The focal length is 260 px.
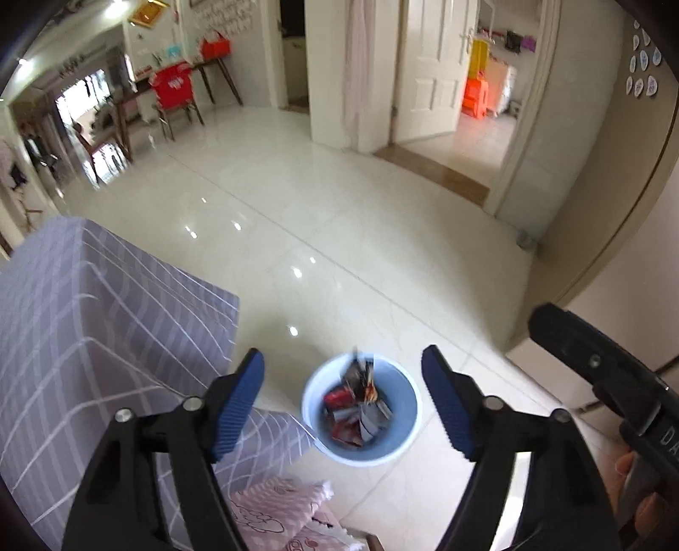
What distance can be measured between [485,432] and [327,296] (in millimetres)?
862

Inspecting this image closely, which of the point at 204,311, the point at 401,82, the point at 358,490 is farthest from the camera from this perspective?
the point at 401,82

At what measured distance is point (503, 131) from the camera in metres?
2.12

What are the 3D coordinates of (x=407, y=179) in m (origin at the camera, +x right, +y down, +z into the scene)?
(0.364, -0.581, 1.353)

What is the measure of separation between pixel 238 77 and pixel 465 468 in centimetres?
351.3

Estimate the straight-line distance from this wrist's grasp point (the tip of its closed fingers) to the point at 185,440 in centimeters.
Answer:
8.8

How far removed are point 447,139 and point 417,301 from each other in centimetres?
160.5

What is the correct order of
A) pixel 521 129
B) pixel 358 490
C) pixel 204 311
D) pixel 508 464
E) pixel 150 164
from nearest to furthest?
pixel 508 464 → pixel 204 311 → pixel 358 490 → pixel 521 129 → pixel 150 164

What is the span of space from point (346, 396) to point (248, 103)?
118.07 inches

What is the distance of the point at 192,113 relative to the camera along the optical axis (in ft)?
7.62

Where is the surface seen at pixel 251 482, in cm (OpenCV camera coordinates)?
(-11.0, 24.0, 23.1)

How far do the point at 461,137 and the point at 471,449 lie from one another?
2.40 meters

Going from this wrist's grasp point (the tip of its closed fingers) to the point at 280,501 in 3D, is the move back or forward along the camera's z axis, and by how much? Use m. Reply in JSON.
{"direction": "forward", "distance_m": 0.176}

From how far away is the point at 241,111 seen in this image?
7.259 ft

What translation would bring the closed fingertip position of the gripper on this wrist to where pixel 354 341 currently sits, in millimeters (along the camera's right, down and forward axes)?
(41, 154, 694)

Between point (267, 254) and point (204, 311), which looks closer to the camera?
point (204, 311)

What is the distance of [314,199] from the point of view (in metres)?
1.23

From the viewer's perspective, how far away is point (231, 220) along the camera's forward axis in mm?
1159

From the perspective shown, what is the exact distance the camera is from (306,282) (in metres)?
0.95

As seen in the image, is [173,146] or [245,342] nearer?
[245,342]

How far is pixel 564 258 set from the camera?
24.79 inches

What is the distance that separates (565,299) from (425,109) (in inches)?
63.77

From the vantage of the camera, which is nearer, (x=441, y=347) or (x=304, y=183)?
(x=441, y=347)

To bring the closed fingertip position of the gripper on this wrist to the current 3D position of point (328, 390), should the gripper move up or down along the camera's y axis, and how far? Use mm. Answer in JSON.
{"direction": "down", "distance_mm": 235}

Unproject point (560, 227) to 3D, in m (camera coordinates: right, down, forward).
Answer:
(0.915, -0.232, 0.791)

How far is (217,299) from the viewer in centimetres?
46.0

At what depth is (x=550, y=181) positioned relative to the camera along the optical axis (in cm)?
84.4
